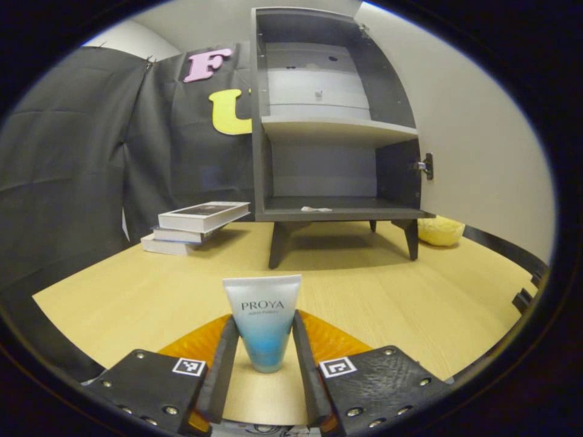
How far off is point 176,115 from whoever took this picture? Round it. Write numbers in words.
Seventy-six centimetres.
How far off is point 381,114 from whoever took this picture? Round it. Write numbers in words.
Fifty-one centimetres.
How far off is point 249,348 from whoever took this picture? Round it. Write numbers in words.
Twelve centimetres.
How far off is point 420,284 from whoever took this picture? Round it. Write numbers in words.
Thirty-one centimetres.
How far off is point 174,152 from whoever took this picture? Round it. Write numbers in words.
Eighty-one centimetres.
